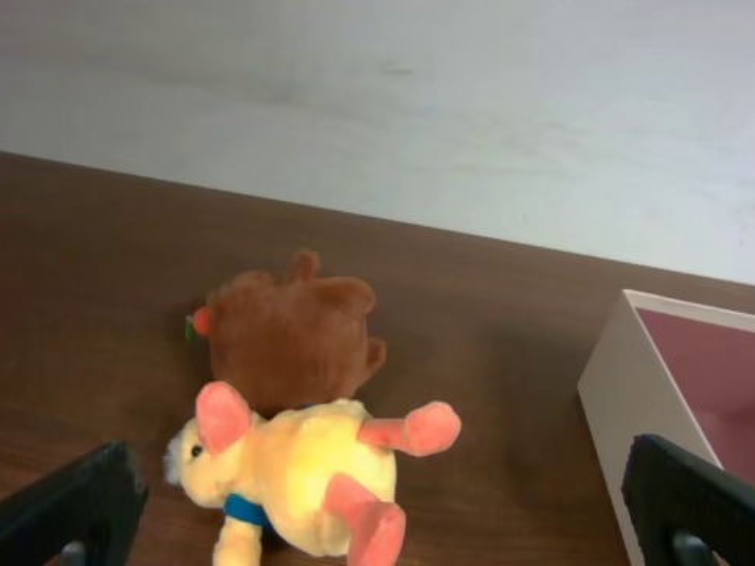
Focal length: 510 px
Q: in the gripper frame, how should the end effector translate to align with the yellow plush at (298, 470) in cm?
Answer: About 3.8 centimeters to the left and 9.6 centimeters down.
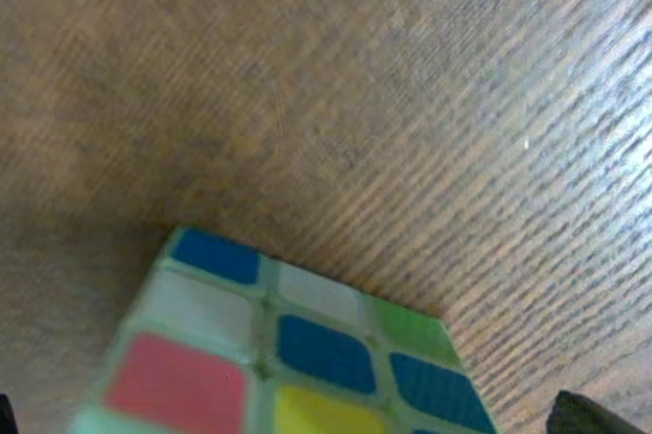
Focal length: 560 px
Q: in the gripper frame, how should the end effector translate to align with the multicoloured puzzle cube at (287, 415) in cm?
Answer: About 0.3 centimeters to the right and 2.1 centimeters up.
